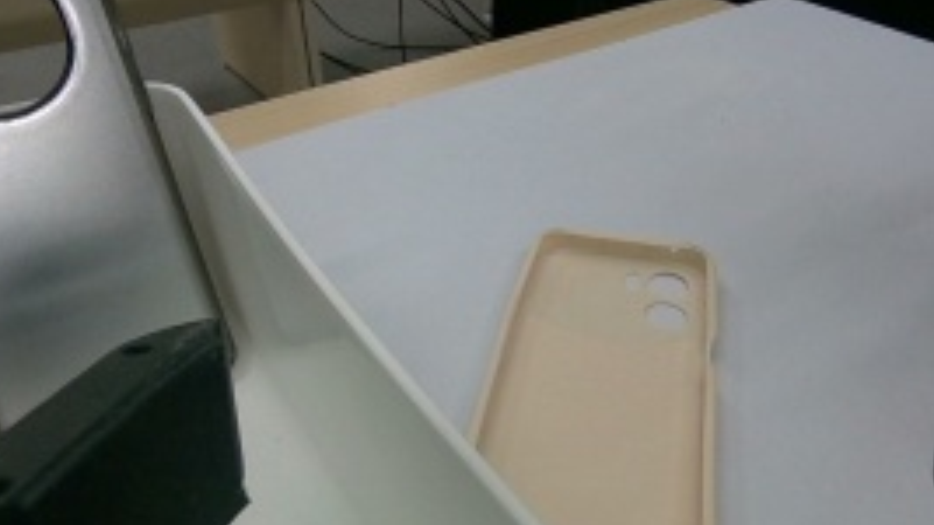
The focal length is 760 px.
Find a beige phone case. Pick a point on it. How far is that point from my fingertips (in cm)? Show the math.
Where the fingertips would meet: at (592, 345), depth ~ 11.4 cm
Beige phone case: at (592, 432), depth ~ 27.4 cm
Forward = object depth - fingertip depth = 27.4 - 11.4 = 16.0 cm
Right of the fingertips ~ 1.4 cm
Down from the fingertips ~ 4.2 cm
Distance = sqrt(forward**2 + right**2 + down**2) = sqrt(16.0**2 + 1.4**2 + 4.2**2) = 16.6 cm
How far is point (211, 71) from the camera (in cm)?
209.1
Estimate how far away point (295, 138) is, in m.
0.437
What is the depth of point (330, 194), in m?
0.394
